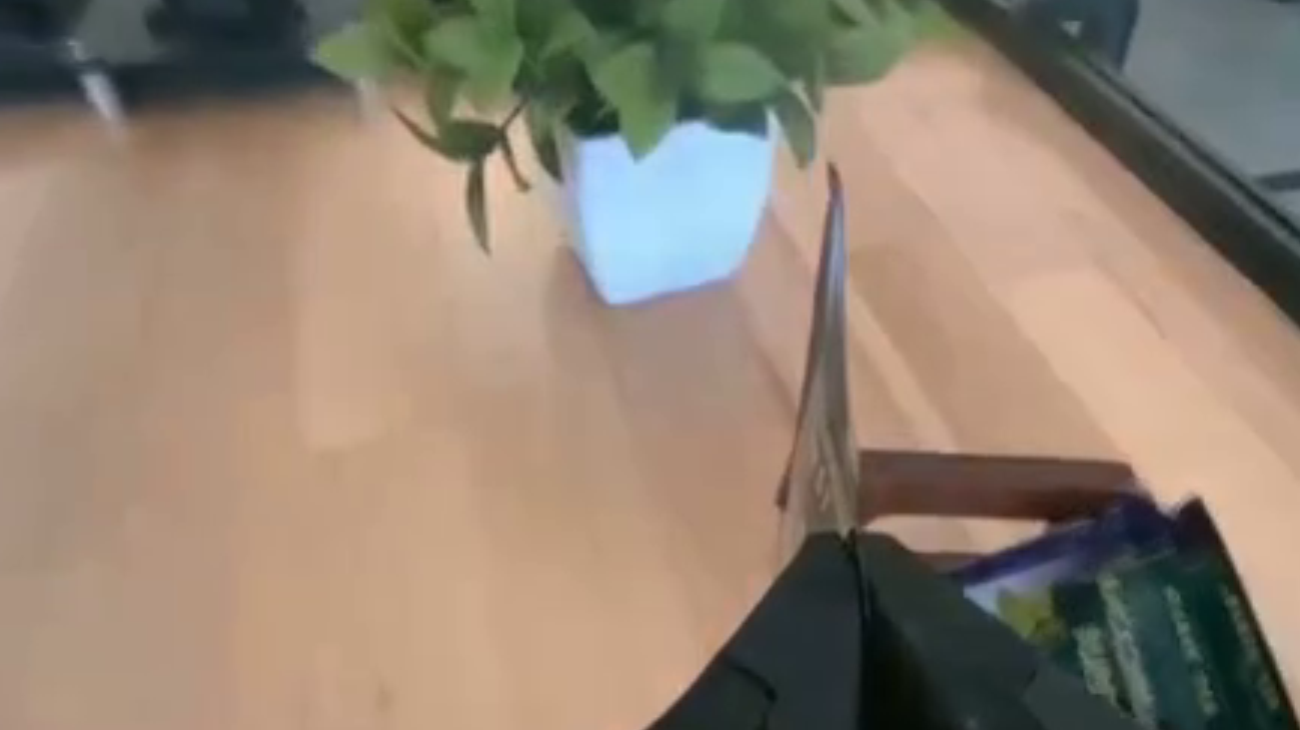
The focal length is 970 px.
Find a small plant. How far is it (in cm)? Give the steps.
Location: (589, 19)
Endpoints: (346, 75), (881, 75)
Apparent size = 881 - 346 = 535 px
Physical size ≈ 14.8 cm
Distance from the camera = focal length · physical size / apparent size = 970 · 14.8 / 535 = 26.8 cm
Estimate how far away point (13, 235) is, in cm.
35.1
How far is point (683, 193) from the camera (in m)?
0.30
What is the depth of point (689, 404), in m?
0.30
